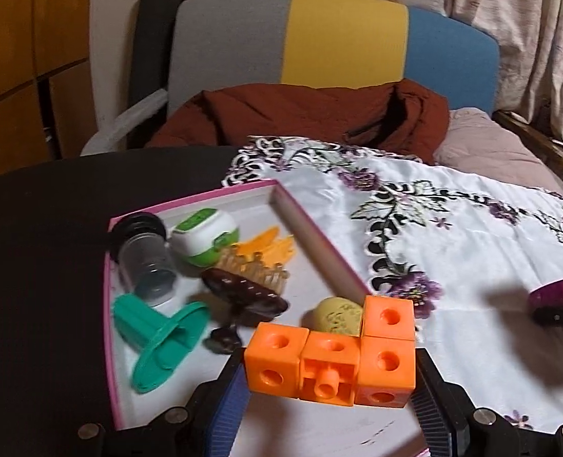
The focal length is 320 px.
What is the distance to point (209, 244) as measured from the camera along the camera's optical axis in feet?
0.793

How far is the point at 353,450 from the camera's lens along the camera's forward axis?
150 millimetres

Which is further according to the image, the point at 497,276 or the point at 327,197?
the point at 327,197

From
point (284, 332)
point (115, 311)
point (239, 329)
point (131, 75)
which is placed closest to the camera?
point (284, 332)

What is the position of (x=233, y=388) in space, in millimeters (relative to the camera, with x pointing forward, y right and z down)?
(88, -16, 48)

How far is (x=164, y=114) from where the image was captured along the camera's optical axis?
975mm

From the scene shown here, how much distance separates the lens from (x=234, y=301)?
0.201m

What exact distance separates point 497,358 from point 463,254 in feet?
0.451

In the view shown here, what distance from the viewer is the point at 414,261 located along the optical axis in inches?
11.48

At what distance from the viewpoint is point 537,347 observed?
204mm

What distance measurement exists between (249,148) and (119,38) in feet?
3.661

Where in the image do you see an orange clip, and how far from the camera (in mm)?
[270, 244], 268 mm

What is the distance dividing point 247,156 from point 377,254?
250 mm

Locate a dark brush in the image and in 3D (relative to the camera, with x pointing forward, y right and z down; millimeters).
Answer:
(244, 291), at (190, -23, 38)

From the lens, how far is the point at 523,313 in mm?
240

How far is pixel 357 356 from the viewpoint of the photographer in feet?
0.312

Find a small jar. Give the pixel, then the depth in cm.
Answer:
[145,255], 23.1 cm

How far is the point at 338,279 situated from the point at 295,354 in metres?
0.161

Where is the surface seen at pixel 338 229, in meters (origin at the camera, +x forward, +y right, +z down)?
(0.333, 0.060, 0.000)

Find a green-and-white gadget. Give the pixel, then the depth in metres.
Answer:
(202,235), 0.241 metres

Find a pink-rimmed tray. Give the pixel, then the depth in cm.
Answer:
[316,255], 28.4 cm

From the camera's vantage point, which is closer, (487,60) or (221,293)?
(221,293)

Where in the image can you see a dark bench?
(24, 230)
